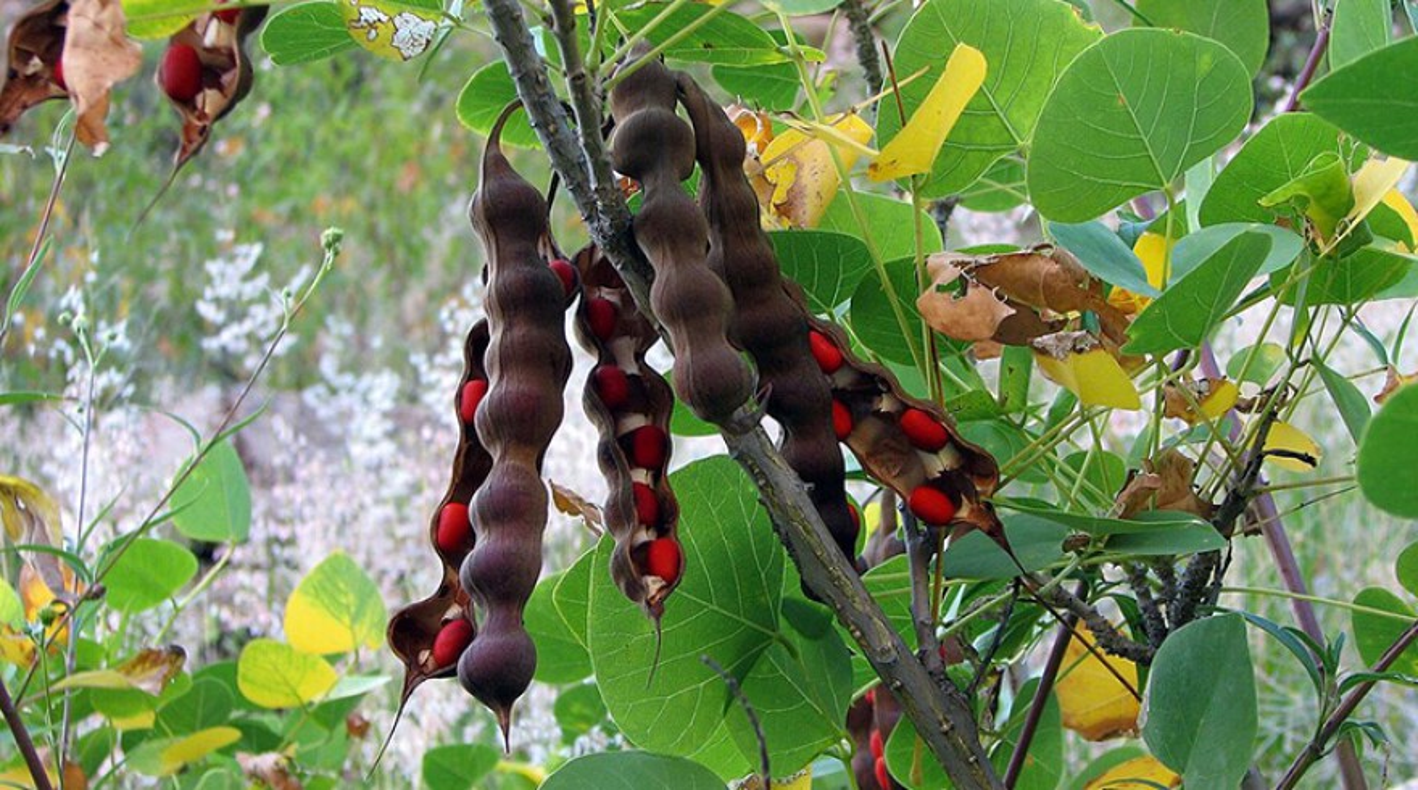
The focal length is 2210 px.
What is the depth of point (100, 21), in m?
0.517
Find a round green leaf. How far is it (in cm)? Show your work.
Position in the image: (692, 615)
Edge pixels: (640, 744), (746, 479)
Size in the image = √((746 − 640)² + (744 − 479)²) = 285 px
Real size ≈ 8.3 cm
Distance = focal length × real size ÷ size in the image = 2210 × 8.3 ÷ 285 = 64.4 cm
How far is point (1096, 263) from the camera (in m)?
0.601
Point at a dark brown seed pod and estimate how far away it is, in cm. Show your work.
Position in the image: (511, 424)
Edge pixels: (501, 729), (511, 110)
Size in the image = √((511 − 501)² + (729 − 110)²) = 619 px
Real size ≈ 15.8 cm
Distance = focal length × real size ÷ size in the image = 2210 × 15.8 ÷ 619 = 56.4 cm
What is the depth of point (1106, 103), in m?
0.594
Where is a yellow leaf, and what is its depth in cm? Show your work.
Position in the image: (932, 118)
Edge pixels: (887, 179), (980, 54)
Size in the image = √((980 − 887)² + (179 − 54)²) = 156 px
Real size ≈ 4.2 cm
Distance = focal length × real size ÷ size in the image = 2210 × 4.2 ÷ 156 = 59.5 cm
